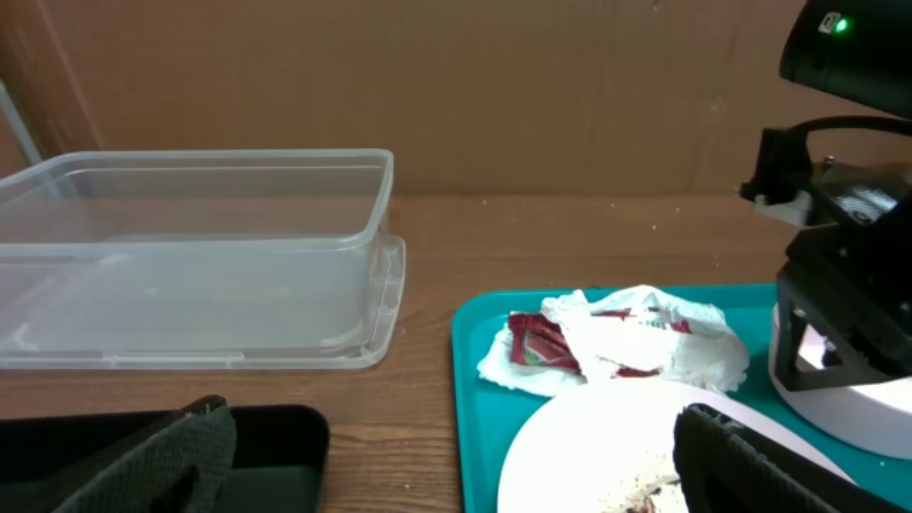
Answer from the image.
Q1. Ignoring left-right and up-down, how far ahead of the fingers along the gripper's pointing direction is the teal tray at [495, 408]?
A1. Something like 15.8 cm.

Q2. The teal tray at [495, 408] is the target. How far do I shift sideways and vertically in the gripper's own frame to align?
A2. Move 2.5 cm to the right and 14.9 cm down.

